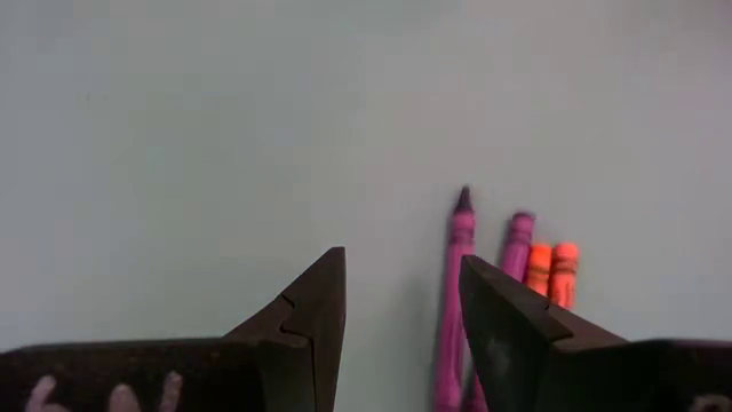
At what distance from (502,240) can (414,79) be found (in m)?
0.080

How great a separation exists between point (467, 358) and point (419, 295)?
27mm

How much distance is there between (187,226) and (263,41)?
0.280 ft

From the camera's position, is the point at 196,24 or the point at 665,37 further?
the point at 665,37

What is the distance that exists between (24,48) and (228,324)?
0.444 ft

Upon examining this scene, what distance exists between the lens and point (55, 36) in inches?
5.84

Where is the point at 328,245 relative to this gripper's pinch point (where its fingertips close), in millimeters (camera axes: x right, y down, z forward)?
(-25, -5, 30)

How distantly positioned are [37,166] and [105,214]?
0.031 metres

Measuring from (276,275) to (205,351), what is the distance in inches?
3.96

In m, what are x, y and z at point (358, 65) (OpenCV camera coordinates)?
(-0.005, -0.063, 0.164)

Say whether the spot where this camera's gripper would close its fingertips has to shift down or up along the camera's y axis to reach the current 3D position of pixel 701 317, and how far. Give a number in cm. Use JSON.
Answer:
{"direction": "down", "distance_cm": 2.6}

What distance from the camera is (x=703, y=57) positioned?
0.640 ft

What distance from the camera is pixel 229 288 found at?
13.0 cm

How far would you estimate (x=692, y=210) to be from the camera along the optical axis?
16.6 cm

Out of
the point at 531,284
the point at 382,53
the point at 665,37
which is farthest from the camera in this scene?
the point at 665,37

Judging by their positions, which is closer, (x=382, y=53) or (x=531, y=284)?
(x=531, y=284)

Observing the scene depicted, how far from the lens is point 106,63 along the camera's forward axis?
14.8 centimetres

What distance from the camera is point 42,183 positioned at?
13.1 cm

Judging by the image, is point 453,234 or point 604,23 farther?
point 604,23

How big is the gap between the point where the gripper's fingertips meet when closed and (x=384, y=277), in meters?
0.031

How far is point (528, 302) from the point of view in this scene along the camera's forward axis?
0.253 ft

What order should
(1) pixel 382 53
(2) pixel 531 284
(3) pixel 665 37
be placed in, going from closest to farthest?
1. (2) pixel 531 284
2. (1) pixel 382 53
3. (3) pixel 665 37

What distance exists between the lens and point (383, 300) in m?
0.136

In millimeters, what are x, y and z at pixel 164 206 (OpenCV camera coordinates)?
(-75, -1, 135)

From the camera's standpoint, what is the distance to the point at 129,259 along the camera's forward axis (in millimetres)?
128

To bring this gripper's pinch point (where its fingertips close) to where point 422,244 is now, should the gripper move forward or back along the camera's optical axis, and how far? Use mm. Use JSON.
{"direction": "forward", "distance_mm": 35}

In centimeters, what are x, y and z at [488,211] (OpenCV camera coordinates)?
(4.9, 0.1, 15.3)
